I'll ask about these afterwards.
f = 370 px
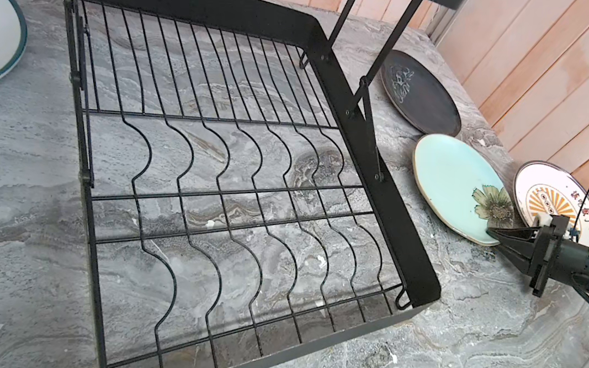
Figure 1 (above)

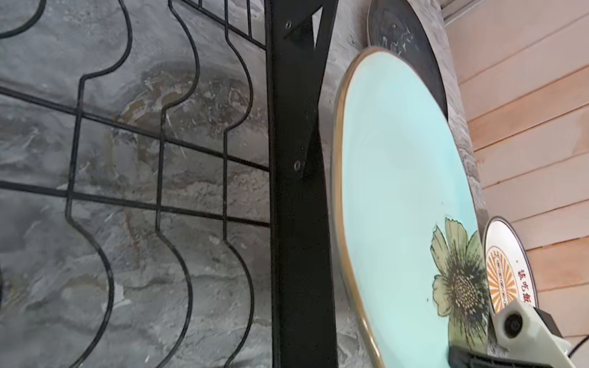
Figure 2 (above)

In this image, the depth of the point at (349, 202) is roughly 0.153 metres.
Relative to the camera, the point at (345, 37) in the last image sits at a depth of 0.414 metres.
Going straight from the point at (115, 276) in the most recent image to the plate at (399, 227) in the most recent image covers 0.145 metres.
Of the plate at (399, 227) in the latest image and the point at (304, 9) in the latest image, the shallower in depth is the plate at (399, 227) in the latest image.
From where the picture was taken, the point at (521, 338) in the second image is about 0.255 metres away.
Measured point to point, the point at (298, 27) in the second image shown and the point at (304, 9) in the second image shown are 0.012 metres apart.
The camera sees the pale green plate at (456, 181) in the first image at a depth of 0.560 metres.
